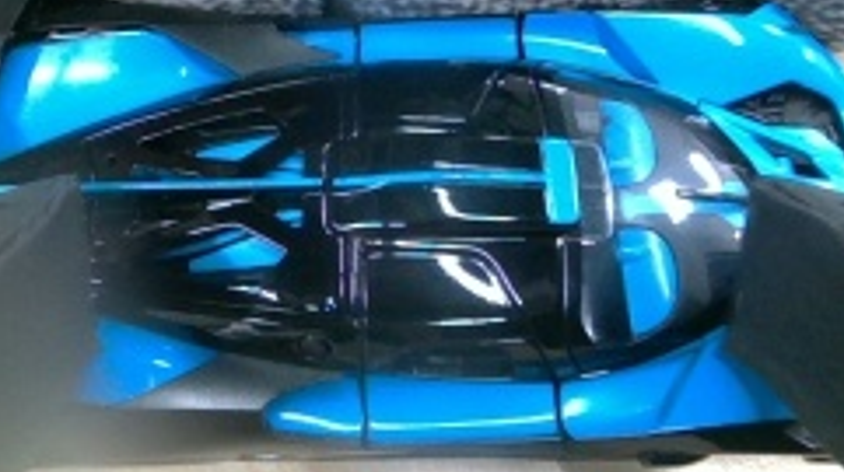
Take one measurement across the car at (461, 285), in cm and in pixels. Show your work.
Real size ≈ 6.2 cm
Opposite edges: (457, 448), (470, 18)
Size in pixels = sqrt((470 - 457)^2 + (448 - 18)^2) = 430 px
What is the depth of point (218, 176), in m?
0.100
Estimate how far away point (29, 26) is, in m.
0.110
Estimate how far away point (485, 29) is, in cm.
11.5
